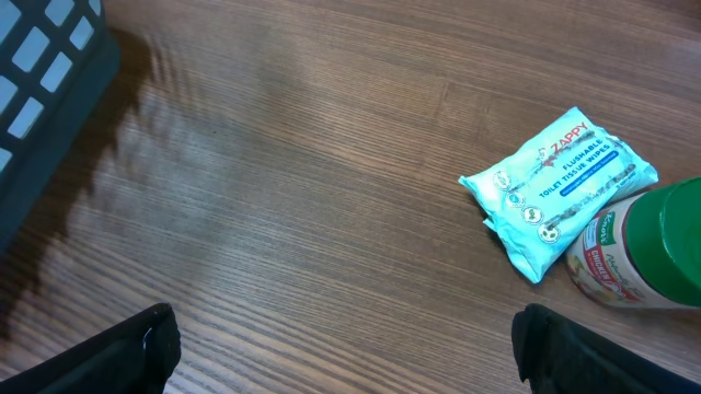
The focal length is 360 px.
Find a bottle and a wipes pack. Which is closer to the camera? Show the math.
Bottle: at (633, 255), depth: about 19.0 cm
Wipes pack: at (575, 169), depth: about 24.2 cm
Comparison: 19.0 < 24.2
Closer: bottle
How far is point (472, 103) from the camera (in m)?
0.296
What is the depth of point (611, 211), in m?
0.215
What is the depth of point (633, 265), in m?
0.191
